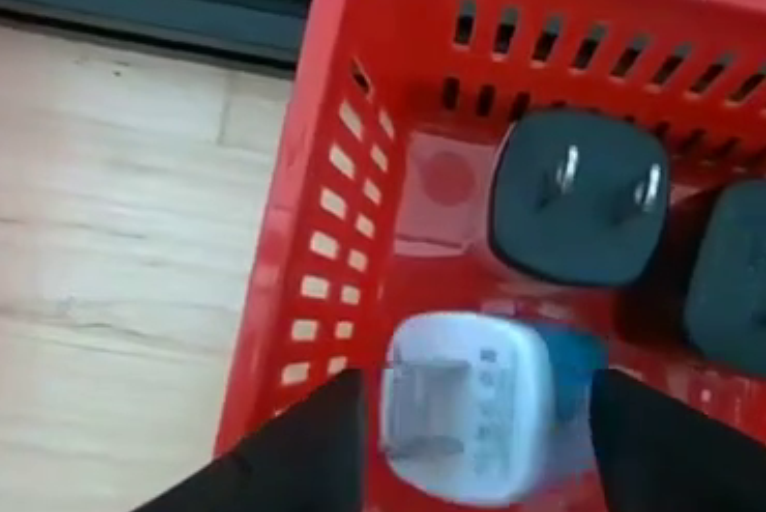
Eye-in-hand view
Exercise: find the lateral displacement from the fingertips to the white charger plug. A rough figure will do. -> Left by 3 mm
